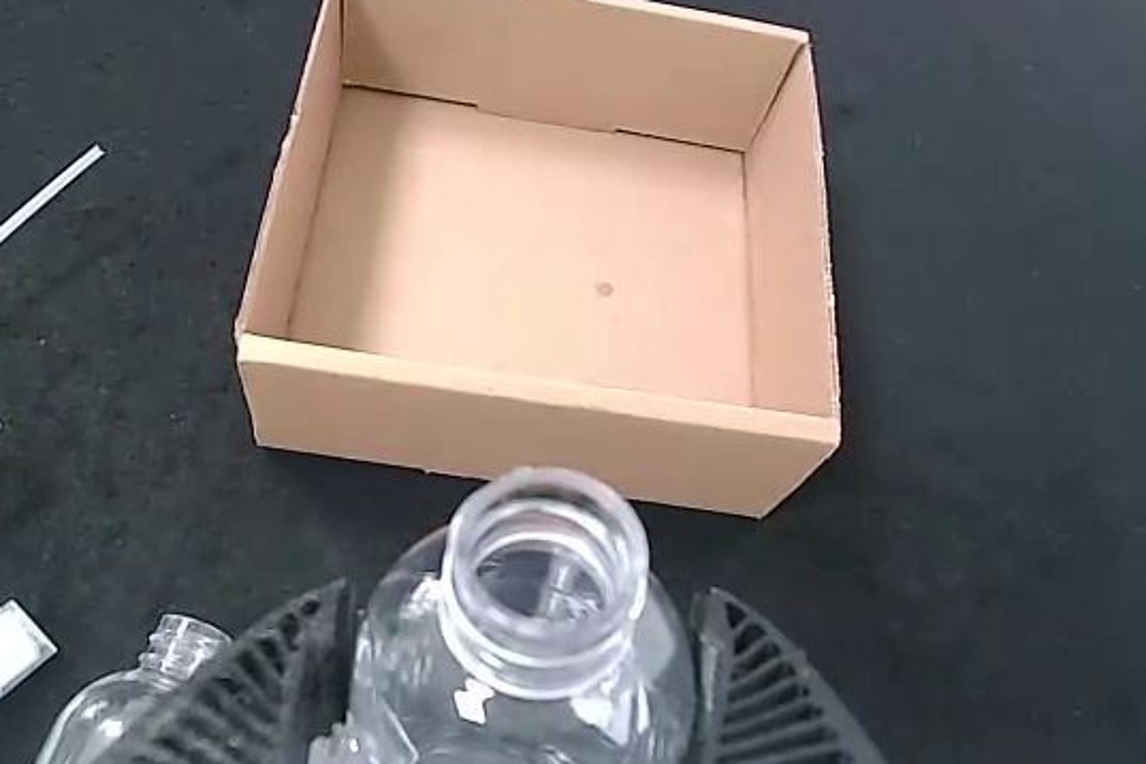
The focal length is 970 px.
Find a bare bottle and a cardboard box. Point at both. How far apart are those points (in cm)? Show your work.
Bare bottle: pixel (105, 709), depth ≈ 22.2 cm
Cardboard box: pixel (543, 250), depth ≈ 31.3 cm
Gap in the image plane ≈ 16.4 cm
Depth gap = 31.3 - 22.2 = 9.1 cm
Total distance = √(gap in the image plane² + depth gap²) = √(16.4² + 9.1²) = 18.8 cm
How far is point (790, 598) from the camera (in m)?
0.274
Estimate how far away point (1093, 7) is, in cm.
39.5
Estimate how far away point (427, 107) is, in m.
0.334
